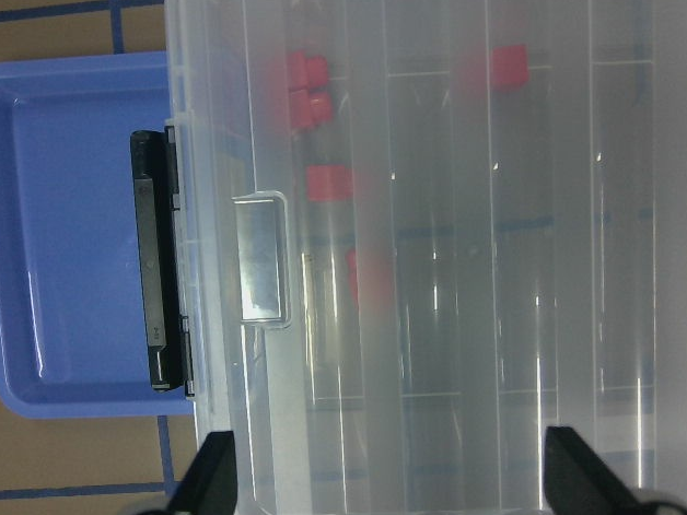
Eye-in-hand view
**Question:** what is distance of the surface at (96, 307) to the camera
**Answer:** Around 493 millimetres

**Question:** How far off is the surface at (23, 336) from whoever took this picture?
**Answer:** Around 489 millimetres

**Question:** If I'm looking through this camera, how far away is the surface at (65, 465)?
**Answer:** Around 511 millimetres

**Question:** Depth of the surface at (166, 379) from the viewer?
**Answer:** Around 340 millimetres

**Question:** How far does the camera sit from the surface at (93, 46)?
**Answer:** Around 473 millimetres

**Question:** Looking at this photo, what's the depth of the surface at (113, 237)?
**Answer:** Around 487 millimetres

